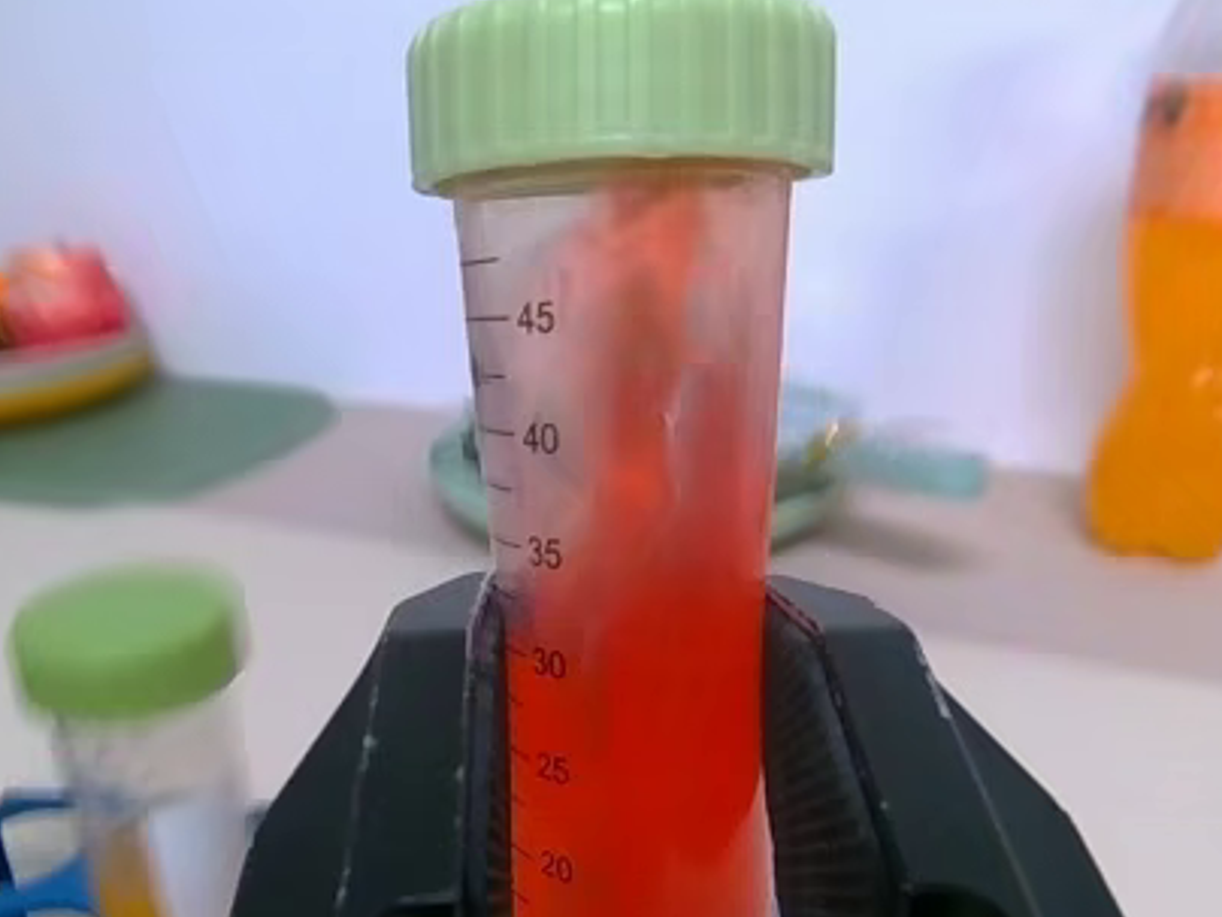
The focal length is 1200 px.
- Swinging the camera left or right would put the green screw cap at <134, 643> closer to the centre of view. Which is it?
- Left.
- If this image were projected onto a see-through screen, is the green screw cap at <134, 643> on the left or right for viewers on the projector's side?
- Left.
